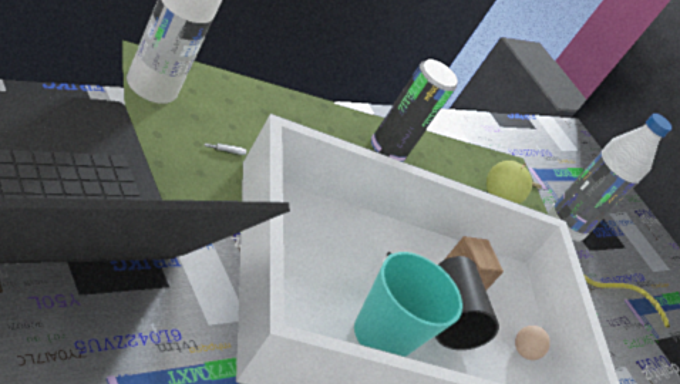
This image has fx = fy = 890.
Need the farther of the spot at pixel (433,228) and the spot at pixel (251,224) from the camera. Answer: The farther one is the spot at pixel (433,228).
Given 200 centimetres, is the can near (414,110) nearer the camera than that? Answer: yes
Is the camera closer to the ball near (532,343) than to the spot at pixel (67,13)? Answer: yes
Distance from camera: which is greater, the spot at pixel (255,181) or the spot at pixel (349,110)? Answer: The spot at pixel (349,110) is further.
